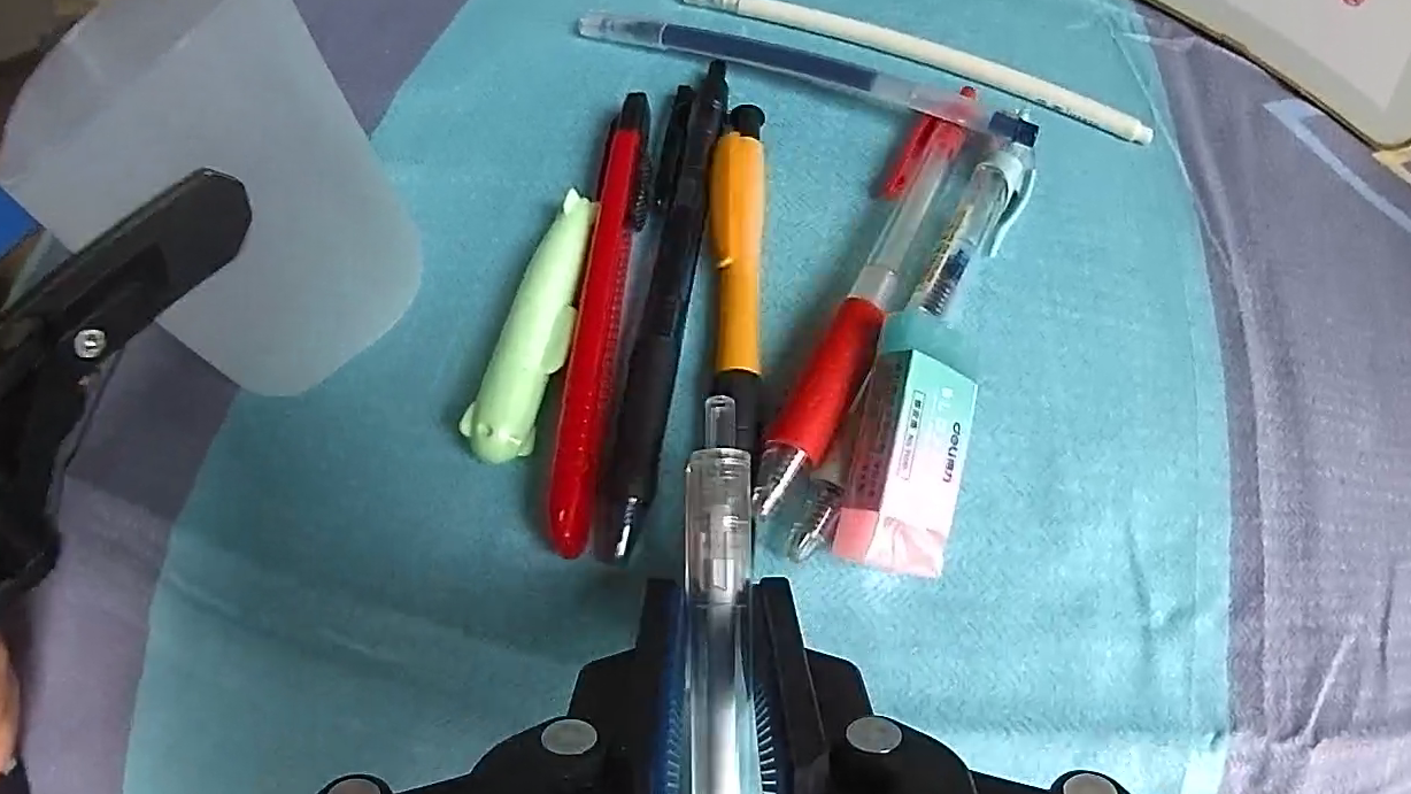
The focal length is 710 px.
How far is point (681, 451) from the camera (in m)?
0.148
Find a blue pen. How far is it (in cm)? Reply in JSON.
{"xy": [791, 63], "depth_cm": 18.3}
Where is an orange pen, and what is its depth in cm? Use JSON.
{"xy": [735, 253], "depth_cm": 15.9}
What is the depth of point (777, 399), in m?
0.151
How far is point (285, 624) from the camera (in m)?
0.135
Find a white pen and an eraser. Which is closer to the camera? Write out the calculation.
White pen: at (943, 62), depth ≈ 18.9 cm
Eraser: at (906, 460), depth ≈ 12.5 cm
Compare the depths: 12.5 < 18.9
Closer: eraser
